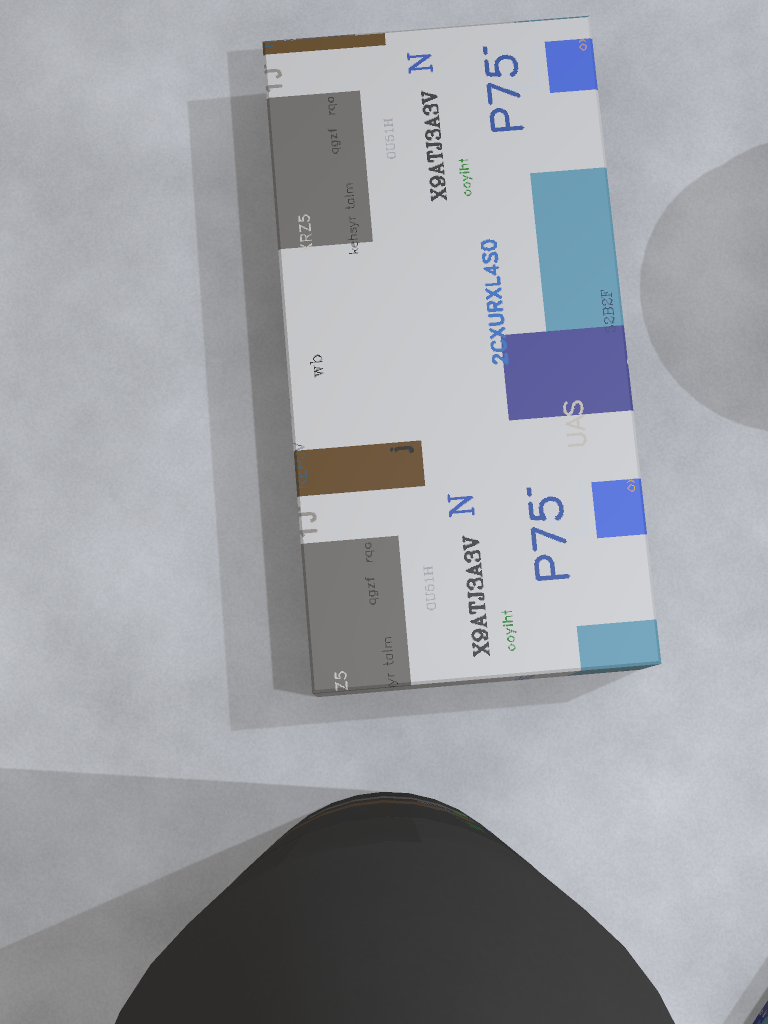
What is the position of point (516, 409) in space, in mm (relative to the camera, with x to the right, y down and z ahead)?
(37, -29, 430)

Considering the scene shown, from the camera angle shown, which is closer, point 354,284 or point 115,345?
point 354,284

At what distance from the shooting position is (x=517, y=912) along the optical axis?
21.0 centimetres

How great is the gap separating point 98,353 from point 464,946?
30.7cm

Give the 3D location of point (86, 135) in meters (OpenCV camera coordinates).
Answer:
(-0.093, -0.118, 0.480)

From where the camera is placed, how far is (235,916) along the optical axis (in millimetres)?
213

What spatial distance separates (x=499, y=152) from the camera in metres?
0.441

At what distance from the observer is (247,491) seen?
464mm

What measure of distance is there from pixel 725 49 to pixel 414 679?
22.6 centimetres

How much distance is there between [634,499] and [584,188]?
0.091 metres

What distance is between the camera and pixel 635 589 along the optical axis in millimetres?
423

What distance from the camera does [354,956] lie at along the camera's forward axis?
196 millimetres

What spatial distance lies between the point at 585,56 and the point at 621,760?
0.676 feet

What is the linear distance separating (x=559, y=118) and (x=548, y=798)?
198 mm

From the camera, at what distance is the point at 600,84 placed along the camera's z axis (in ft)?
1.585

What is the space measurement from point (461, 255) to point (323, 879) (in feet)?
0.844

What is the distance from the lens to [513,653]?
0.420 meters

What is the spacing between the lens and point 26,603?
0.459 m

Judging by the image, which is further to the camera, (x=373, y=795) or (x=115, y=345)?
(x=115, y=345)

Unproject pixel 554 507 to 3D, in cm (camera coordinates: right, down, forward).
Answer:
(4.7, -0.1, 42.6)
